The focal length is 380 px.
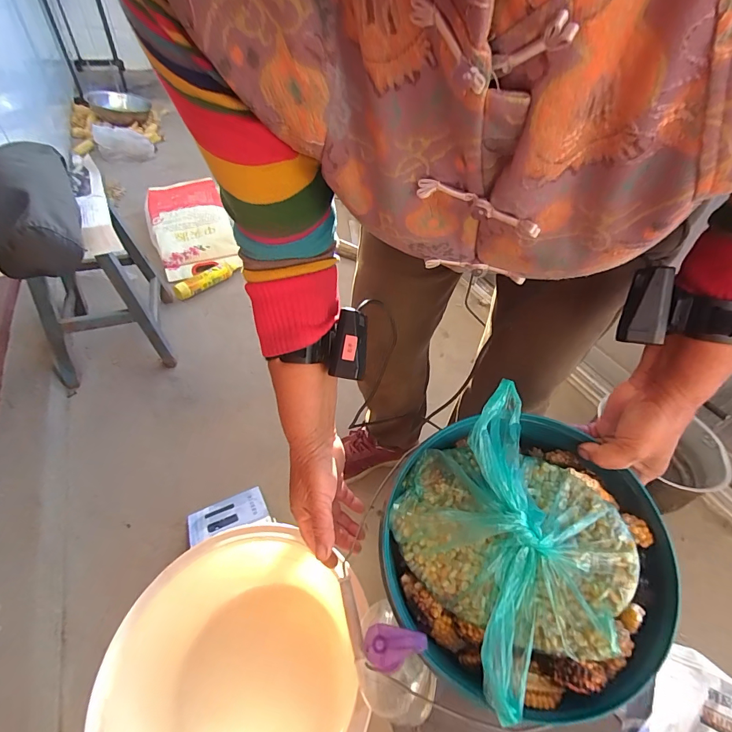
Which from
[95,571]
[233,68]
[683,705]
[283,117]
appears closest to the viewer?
[233,68]

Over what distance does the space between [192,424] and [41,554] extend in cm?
38.8

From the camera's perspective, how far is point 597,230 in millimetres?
226

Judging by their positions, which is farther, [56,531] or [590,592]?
[56,531]

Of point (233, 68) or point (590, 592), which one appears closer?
point (233, 68)

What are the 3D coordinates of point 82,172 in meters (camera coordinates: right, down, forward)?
(-0.720, -0.493, 0.970)

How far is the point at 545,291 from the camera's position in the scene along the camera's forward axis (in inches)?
17.21

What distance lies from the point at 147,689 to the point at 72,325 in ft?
2.705

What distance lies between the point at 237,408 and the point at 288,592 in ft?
1.723

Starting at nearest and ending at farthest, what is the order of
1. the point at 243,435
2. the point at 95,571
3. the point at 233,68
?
the point at 233,68, the point at 95,571, the point at 243,435

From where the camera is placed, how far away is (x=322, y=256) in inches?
15.13

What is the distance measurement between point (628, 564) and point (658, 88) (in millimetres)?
344

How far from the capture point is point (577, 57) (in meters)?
0.146

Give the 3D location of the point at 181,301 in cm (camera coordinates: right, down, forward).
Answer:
(-62.1, -21.7, 128.7)

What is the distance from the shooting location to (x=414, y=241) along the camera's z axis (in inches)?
12.06

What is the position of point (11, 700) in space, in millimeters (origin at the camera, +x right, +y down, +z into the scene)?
(-541, 511, 583)

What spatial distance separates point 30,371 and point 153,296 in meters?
0.362

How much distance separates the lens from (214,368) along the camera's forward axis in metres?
1.151

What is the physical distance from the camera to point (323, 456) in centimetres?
39.4

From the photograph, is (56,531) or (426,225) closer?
(426,225)

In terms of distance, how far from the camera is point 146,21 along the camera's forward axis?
0.624 ft

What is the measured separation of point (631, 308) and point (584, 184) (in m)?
0.193

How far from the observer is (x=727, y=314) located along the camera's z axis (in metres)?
0.313
